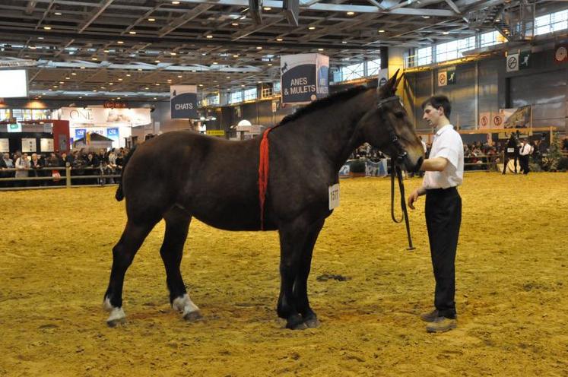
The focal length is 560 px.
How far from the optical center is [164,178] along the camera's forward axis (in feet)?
15.9

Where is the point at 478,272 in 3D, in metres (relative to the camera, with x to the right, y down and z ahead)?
(2.26, 0.98, 6.51)

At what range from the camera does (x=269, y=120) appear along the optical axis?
54688mm

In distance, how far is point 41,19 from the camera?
23781mm

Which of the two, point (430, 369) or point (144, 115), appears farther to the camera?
point (144, 115)

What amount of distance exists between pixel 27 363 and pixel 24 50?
105ft

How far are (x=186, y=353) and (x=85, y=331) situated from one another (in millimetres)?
1097

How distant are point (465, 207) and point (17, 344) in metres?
10.6

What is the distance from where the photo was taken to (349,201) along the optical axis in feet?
50.2

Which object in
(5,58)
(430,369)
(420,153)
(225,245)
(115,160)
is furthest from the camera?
(5,58)

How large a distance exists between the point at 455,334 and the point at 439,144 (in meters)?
1.49

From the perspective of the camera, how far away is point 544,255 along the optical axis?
7.35 m

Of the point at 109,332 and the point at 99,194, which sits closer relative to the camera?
the point at 109,332

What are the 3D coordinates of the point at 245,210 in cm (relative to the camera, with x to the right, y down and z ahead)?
(-32, 18, 466)

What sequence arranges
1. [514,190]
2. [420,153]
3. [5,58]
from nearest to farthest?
[420,153]
[514,190]
[5,58]

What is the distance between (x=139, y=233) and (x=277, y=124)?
5.01 feet

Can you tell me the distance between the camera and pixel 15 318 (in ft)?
16.3

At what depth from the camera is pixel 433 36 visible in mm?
31859

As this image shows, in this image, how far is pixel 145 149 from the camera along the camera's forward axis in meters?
4.96

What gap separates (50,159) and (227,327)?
20.3 metres

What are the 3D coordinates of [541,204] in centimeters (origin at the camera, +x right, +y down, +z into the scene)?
(600, 36, 1304)

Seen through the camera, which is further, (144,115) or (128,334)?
(144,115)

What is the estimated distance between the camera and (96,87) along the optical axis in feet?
162
